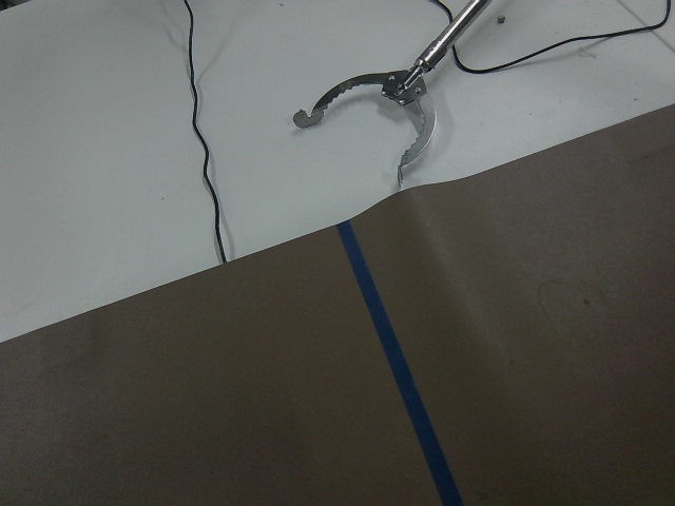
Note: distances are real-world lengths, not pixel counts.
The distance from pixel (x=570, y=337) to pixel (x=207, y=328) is 230 millimeters.
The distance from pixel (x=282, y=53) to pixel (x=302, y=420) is 493 millimeters.
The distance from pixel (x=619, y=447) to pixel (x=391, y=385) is 124 millimeters.
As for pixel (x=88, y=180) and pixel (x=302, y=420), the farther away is pixel (x=88, y=180).
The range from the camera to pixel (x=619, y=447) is 259 millimeters.
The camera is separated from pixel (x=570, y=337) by 291 millimeters.
